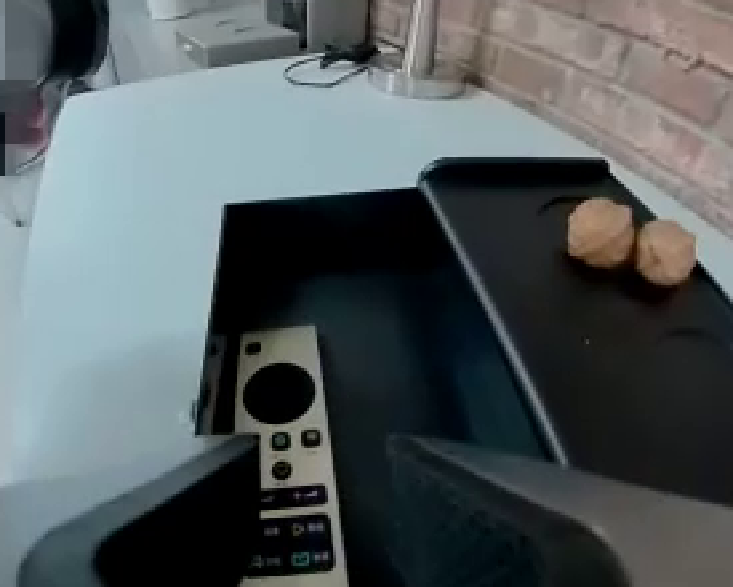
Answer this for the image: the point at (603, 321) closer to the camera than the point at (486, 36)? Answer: Yes
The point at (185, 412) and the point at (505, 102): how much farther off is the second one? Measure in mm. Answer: That's about 347mm.
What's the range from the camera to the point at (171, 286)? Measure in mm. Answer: Depth: 251mm.
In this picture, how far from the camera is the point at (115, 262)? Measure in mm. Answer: The depth is 259mm.
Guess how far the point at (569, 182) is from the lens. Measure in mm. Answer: About 244mm.
